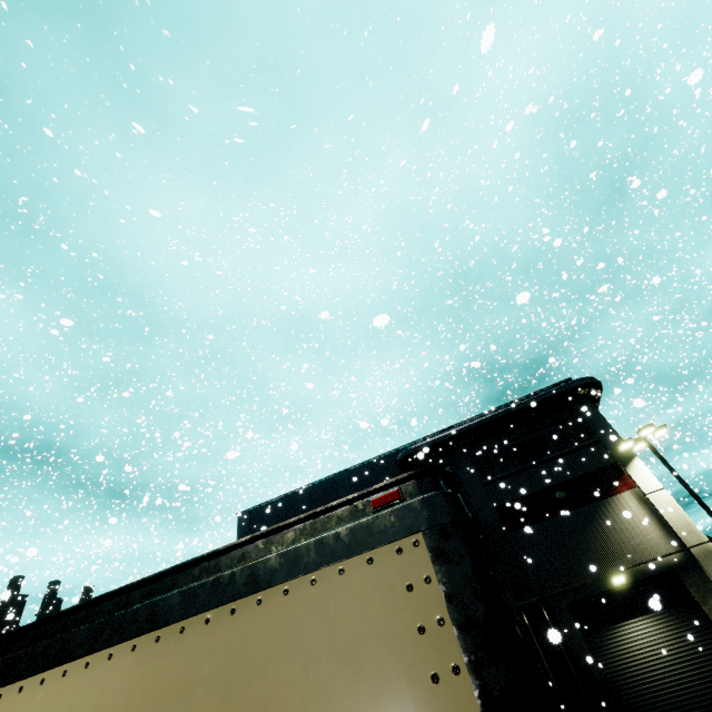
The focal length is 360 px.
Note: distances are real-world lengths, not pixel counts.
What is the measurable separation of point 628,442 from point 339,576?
22801 millimetres

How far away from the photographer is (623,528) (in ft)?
57.8

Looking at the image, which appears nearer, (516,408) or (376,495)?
(376,495)

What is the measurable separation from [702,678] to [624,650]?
98.9 inches

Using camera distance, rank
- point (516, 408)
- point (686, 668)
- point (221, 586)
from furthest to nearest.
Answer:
point (516, 408), point (686, 668), point (221, 586)

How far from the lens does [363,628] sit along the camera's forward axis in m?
1.22

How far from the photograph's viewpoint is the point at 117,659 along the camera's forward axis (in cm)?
148

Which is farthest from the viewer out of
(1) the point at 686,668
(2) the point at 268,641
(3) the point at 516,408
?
(3) the point at 516,408

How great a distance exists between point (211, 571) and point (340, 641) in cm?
70

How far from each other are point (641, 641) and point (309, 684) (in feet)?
72.4

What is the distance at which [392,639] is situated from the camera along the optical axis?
3.85 ft

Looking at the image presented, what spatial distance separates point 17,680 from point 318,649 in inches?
58.1

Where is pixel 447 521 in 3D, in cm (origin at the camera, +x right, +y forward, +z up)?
(34, 133, -62)

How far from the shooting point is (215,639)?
138cm

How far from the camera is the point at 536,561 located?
18141mm

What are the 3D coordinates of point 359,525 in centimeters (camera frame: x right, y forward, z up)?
(2, 142, -68)

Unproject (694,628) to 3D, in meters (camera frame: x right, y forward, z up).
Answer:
(14.37, 15.10, -11.54)

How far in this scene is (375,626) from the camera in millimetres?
1212

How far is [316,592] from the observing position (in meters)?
1.35

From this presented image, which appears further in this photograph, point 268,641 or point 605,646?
point 605,646

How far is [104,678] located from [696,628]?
23003 mm

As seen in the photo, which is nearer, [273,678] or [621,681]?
[273,678]

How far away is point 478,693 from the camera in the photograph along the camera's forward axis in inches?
40.2
